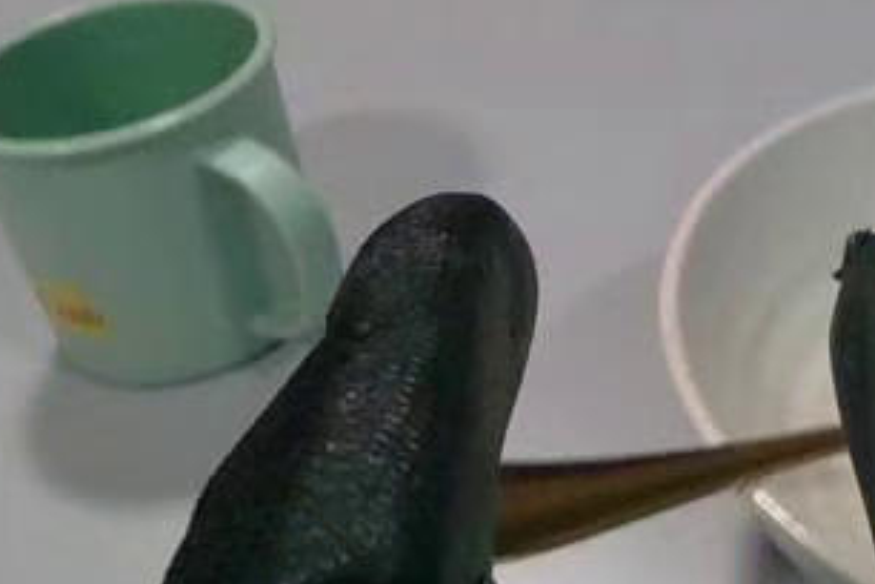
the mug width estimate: 0.071 metres
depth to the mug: 0.262 metres
